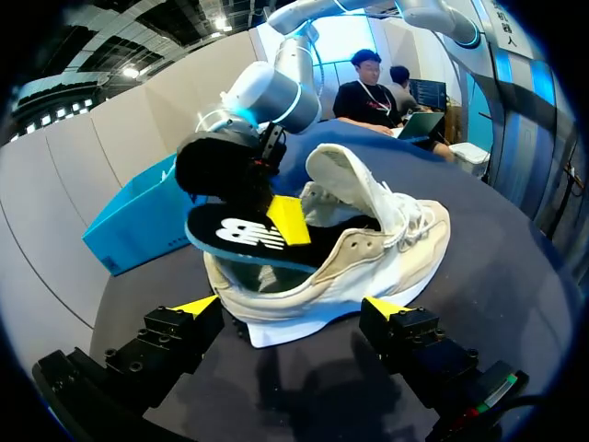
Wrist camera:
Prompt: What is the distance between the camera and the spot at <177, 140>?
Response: around 201.6 cm

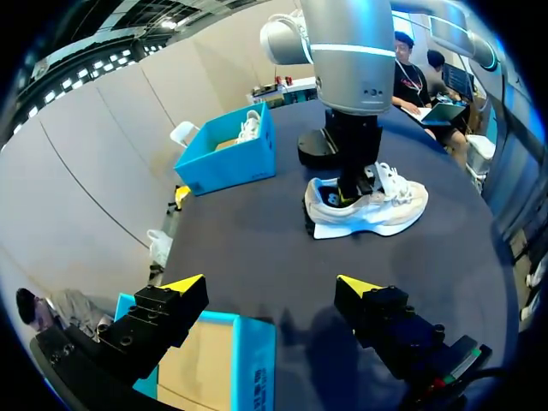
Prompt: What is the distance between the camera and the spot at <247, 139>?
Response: around 57.3 cm

